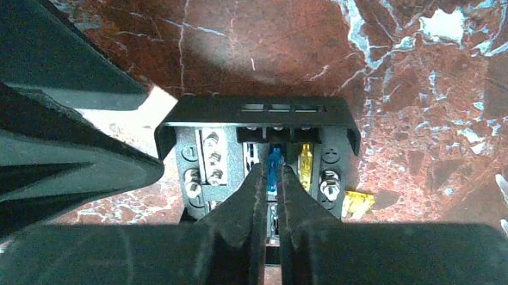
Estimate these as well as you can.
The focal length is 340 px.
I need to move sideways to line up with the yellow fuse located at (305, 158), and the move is 19 mm to the right.
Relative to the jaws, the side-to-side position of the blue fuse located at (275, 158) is 5 mm to the right.
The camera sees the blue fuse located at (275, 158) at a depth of 150 mm.
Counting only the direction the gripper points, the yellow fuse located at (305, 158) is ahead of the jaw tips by 6 mm.
